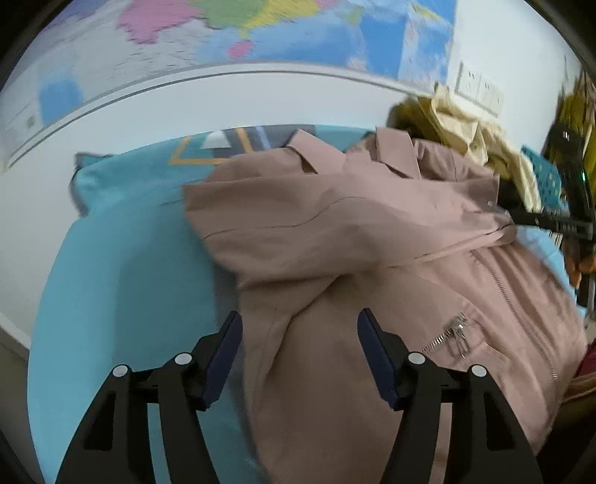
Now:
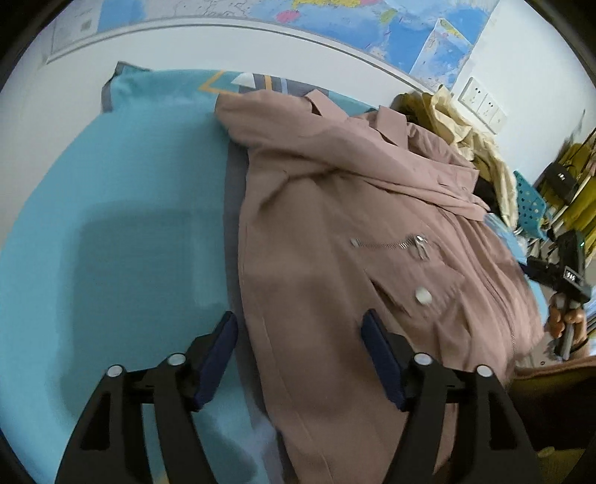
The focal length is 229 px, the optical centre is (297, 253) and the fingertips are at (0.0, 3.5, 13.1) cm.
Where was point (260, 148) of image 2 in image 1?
[246, 279]
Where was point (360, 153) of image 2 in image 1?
[376, 241]
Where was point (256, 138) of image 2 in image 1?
[237, 257]
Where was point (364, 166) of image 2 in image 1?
[384, 255]
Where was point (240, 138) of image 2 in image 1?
[218, 258]
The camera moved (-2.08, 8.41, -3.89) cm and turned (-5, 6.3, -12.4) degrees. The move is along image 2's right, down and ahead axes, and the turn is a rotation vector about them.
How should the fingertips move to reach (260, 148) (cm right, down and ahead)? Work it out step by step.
In image 1: (246, 279)
Lens distortion: too large to triangulate
Estimated depth ≈ 19.0 cm
Right of the camera ≈ -3.3 cm
Down from the camera ≈ -9.5 cm
From the fingertips = (right, down, depth) − fingertips = (-3.3, -9.5, 19.0) − (0.0, 3.5, 13.1) = (-3.3, -13.0, 5.9) cm
Between the fingers? no
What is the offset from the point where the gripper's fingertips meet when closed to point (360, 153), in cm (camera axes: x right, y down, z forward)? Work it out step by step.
In image 1: (376, 241)
Lens distortion: too large to triangulate
Estimated depth ≈ 20.5 cm
Right of the camera ≈ 6.2 cm
Down from the camera ≈ -9.9 cm
From the fingertips = (right, down, depth) − fingertips = (6.2, -9.9, 20.5) − (0.0, 3.5, 13.1) = (6.2, -13.4, 7.4) cm
Between the fingers? no
